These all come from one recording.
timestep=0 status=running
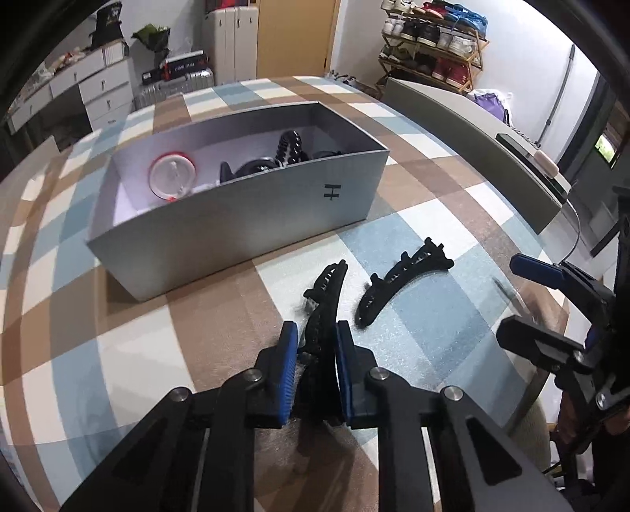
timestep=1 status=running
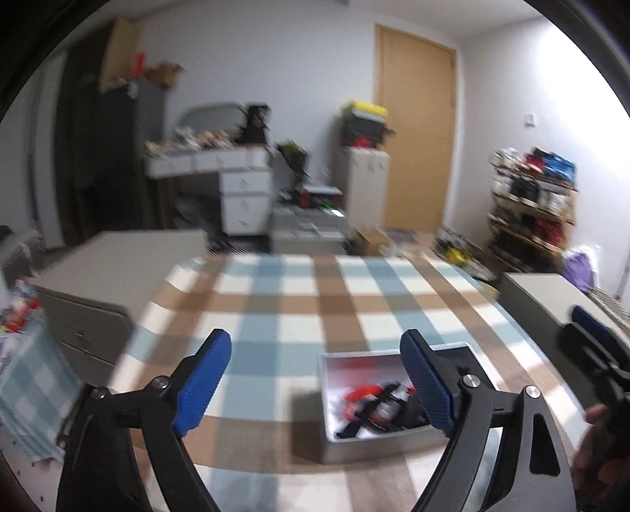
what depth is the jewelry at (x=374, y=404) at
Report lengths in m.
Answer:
0.213 m
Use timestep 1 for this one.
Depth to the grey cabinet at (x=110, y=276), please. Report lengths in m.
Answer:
0.347 m
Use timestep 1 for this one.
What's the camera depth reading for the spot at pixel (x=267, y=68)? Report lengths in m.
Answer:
1.498 m
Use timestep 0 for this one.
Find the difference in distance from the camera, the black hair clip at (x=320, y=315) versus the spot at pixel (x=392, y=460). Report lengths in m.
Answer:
0.083 m
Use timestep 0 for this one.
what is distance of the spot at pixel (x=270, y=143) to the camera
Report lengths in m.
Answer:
0.191 m
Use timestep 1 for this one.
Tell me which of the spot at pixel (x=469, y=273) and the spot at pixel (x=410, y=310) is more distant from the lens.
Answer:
The spot at pixel (x=469, y=273)
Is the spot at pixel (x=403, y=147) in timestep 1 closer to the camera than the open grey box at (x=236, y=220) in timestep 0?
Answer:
Nope
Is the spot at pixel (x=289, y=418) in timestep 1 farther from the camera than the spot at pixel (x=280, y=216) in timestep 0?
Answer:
Yep
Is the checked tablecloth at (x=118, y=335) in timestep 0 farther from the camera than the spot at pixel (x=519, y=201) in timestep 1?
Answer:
Nope
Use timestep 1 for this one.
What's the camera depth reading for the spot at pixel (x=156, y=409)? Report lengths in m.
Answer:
0.053 m
